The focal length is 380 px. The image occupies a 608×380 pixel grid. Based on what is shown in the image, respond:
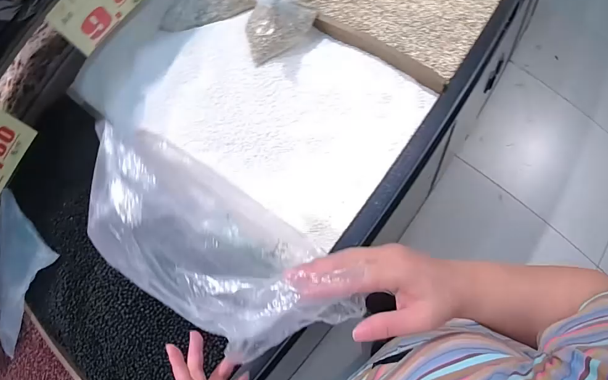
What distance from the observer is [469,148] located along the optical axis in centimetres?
134.9

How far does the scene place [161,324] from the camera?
0.545m

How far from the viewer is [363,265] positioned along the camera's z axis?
283mm

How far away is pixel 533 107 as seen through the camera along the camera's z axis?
137.3cm

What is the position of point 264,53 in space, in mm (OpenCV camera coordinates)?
(-67, -242, 637)

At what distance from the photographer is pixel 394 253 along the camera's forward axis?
0.294 meters

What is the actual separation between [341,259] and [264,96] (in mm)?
426

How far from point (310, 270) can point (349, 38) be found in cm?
51.3

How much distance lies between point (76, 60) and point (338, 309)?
0.841 m

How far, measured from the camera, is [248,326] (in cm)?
29.2

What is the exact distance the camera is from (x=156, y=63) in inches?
26.98

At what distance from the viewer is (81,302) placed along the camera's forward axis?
581 millimetres

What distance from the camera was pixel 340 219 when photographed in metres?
0.587

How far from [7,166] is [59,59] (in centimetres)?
33.4

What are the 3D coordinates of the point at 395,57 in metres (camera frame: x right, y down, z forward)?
(0.166, -0.241, 0.647)

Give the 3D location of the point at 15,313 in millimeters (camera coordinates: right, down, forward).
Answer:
(-595, 241, 584)
